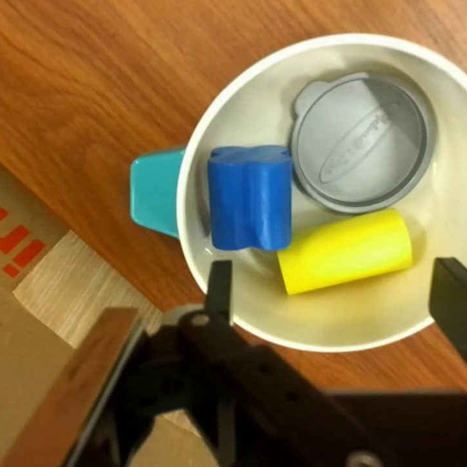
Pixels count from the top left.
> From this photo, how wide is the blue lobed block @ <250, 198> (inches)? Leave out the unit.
1.4
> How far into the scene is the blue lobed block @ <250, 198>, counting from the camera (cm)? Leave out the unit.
20.2
